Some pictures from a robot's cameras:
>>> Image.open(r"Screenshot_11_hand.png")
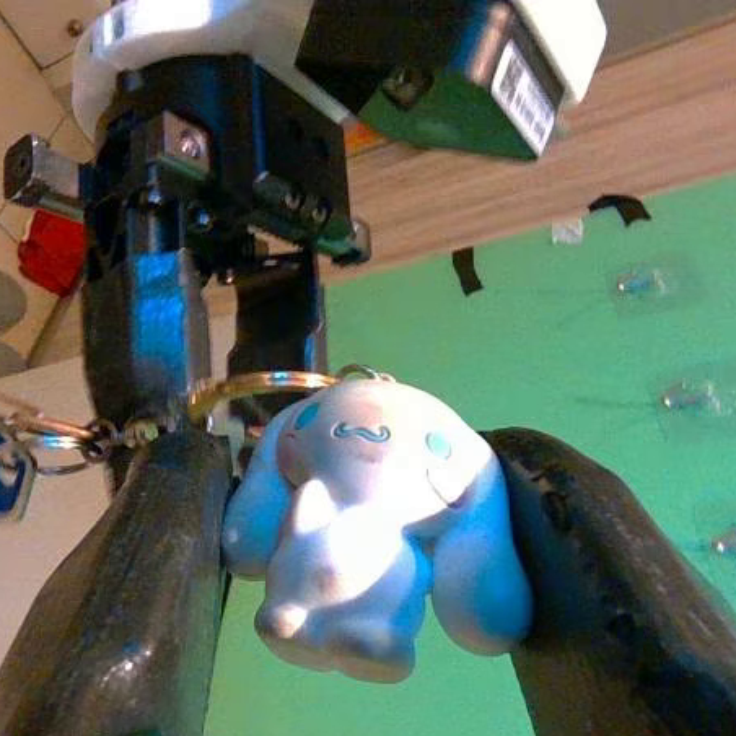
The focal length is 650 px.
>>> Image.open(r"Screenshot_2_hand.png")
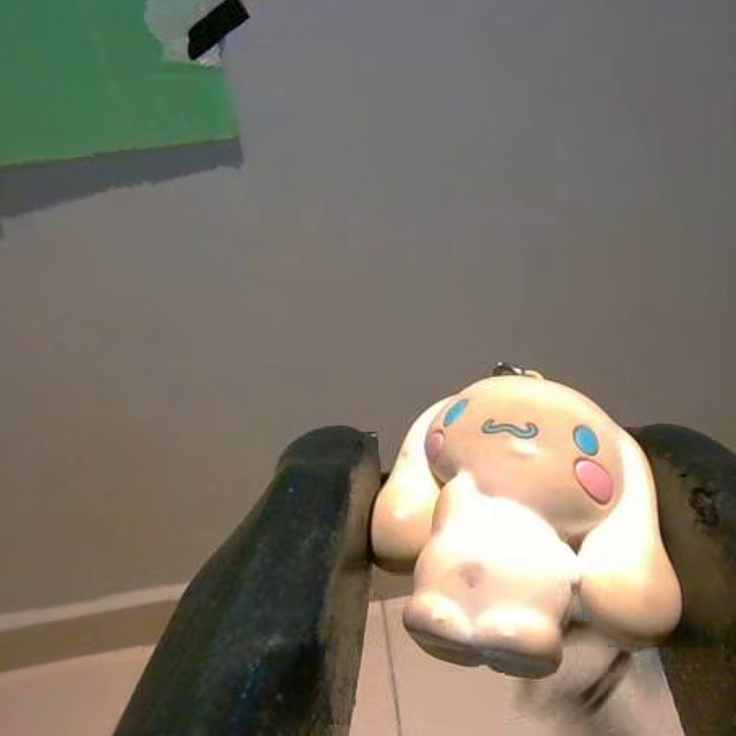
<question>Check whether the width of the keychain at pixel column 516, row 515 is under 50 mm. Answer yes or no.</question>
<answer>Yes.</answer>
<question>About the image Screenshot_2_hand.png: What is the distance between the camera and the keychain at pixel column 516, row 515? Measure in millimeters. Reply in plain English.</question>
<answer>In camera coordinates, the keychain at pixel column 516, row 515 has a depth of 77 mm.</answer>
